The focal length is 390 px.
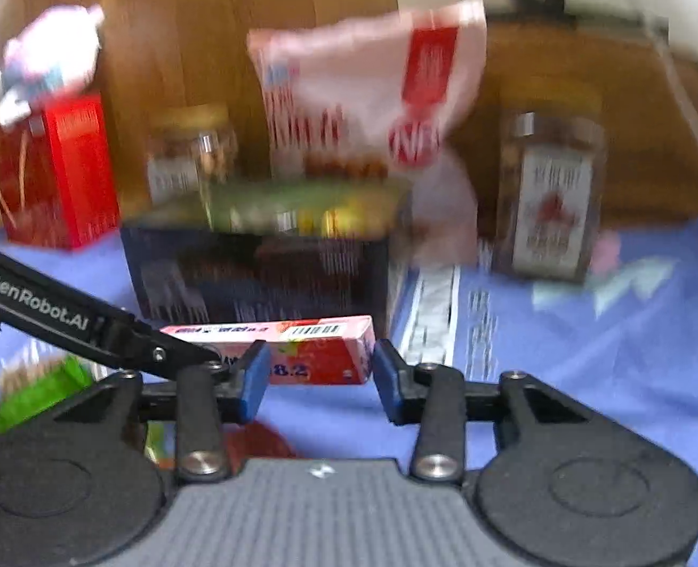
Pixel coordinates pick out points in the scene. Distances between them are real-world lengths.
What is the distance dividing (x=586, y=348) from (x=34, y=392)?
0.34 meters

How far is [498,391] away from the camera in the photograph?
8.9 centimetres

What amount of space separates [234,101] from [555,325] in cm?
41.4

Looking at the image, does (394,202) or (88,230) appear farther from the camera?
(88,230)

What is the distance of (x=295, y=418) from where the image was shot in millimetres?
204

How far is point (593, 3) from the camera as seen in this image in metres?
0.28

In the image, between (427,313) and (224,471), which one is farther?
(427,313)

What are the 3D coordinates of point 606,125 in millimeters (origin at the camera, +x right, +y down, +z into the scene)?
(270, -155, 325)

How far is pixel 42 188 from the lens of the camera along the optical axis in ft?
1.31

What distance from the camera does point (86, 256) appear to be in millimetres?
406

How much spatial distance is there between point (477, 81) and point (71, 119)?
0.47 m

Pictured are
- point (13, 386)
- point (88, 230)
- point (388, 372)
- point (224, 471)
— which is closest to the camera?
point (224, 471)

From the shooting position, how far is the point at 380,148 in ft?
1.08

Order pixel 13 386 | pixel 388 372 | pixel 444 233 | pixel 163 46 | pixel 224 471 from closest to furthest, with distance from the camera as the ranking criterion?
pixel 224 471 → pixel 388 372 → pixel 13 386 → pixel 444 233 → pixel 163 46

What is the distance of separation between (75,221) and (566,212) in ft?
1.82

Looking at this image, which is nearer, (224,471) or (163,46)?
(224,471)

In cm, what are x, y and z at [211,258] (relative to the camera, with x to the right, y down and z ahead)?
(-9.2, -1.6, 25.6)

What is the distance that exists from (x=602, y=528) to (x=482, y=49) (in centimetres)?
35.7

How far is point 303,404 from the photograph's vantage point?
0.699ft

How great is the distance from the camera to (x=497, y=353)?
0.24 metres

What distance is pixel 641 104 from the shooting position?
11.91 inches

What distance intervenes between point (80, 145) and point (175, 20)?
207mm

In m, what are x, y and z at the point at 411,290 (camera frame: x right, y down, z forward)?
(0.052, 0.006, 0.329)
